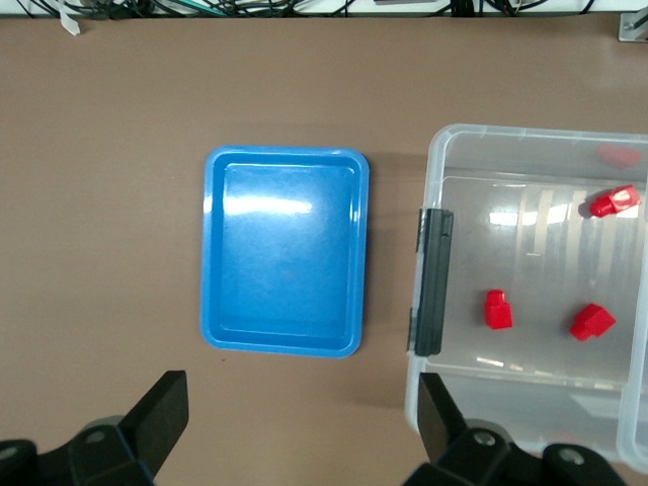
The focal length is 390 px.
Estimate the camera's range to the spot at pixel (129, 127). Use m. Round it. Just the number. 0.66
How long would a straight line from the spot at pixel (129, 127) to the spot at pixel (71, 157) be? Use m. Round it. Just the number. 0.12
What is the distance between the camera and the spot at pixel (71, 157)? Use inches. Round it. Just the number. 27
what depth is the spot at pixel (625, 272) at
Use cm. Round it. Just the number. 60
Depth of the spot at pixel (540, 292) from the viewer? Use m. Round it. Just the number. 0.61
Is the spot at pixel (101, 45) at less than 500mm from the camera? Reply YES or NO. NO
